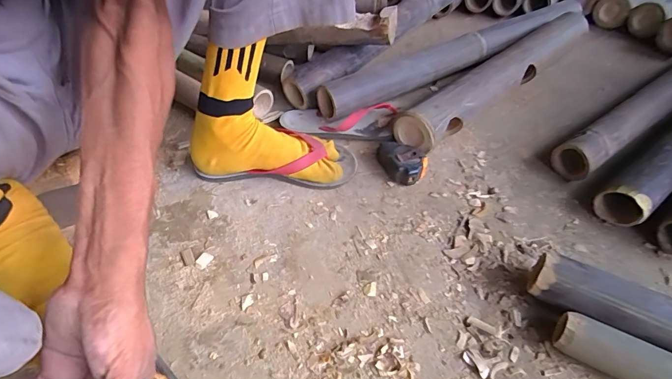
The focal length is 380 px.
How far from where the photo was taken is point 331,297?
43.9cm

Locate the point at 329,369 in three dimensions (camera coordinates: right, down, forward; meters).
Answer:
(-0.007, 0.184, 0.383)

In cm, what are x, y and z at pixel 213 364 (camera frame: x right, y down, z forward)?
(-12.7, 18.2, 38.7)

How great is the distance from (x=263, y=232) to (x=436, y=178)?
267 mm

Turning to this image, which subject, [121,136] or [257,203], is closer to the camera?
[121,136]

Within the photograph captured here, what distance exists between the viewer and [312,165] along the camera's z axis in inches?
21.32

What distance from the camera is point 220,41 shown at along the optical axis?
44.0 cm

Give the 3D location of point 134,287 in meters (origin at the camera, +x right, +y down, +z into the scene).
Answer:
(-0.138, 0.067, 0.256)

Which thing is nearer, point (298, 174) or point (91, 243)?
point (91, 243)

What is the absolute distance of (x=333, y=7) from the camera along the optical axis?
45.0 centimetres

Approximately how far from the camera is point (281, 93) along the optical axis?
2.230 feet

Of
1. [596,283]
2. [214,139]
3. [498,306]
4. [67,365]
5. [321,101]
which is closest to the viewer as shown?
[67,365]

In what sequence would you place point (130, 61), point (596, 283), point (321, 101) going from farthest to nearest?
point (321, 101), point (596, 283), point (130, 61)

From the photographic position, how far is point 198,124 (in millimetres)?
509

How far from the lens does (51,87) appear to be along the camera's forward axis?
1.163ft

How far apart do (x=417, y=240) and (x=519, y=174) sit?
0.21 metres

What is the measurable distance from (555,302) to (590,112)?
1.301 feet

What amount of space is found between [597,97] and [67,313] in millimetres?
826

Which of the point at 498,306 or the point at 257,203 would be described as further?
the point at 257,203

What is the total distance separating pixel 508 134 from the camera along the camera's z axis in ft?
2.17

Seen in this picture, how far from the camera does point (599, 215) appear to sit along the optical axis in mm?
514

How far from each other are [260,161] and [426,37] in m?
0.54

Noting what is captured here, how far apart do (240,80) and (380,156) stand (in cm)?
23.4
